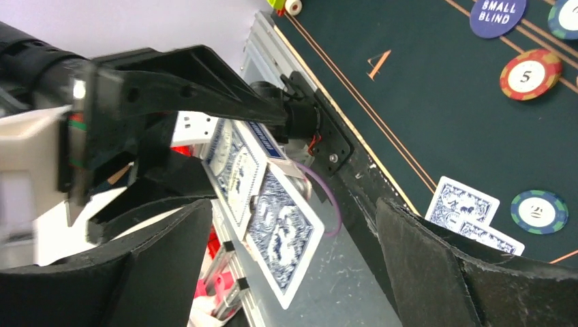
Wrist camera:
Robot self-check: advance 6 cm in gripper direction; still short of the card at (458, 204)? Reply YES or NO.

YES

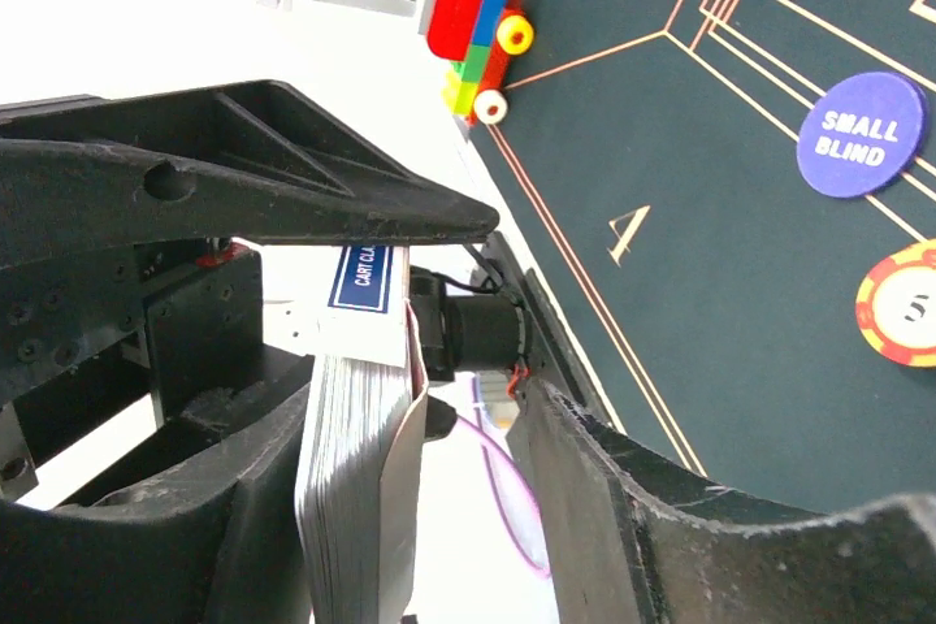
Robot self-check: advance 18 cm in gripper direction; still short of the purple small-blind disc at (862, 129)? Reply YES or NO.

NO

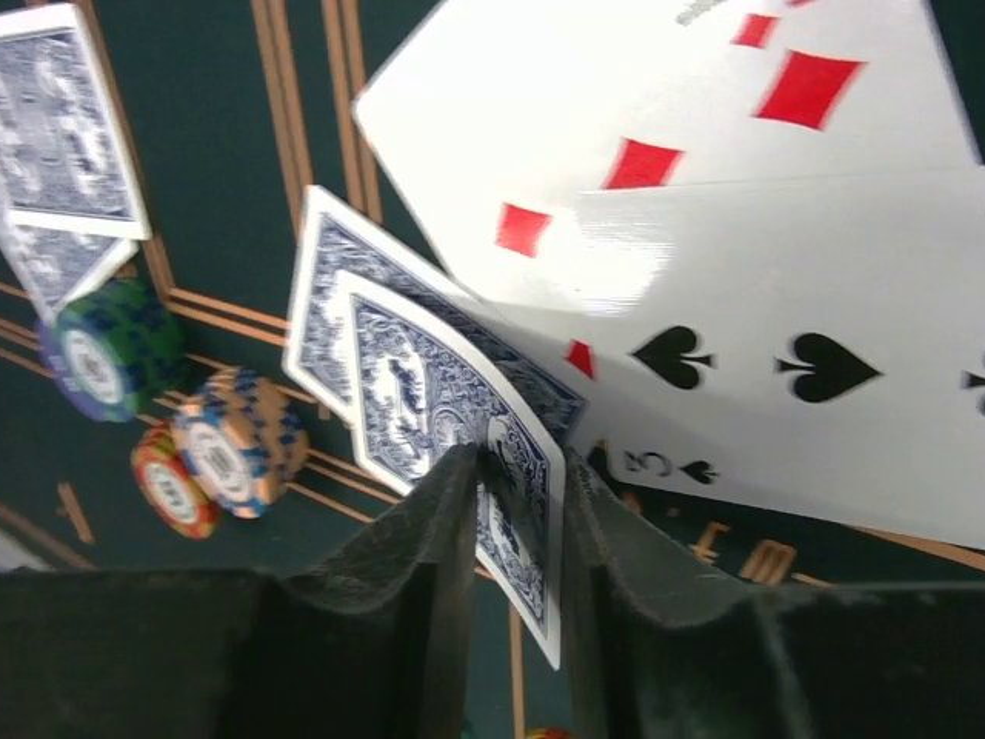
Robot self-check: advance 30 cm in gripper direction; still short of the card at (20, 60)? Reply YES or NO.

NO

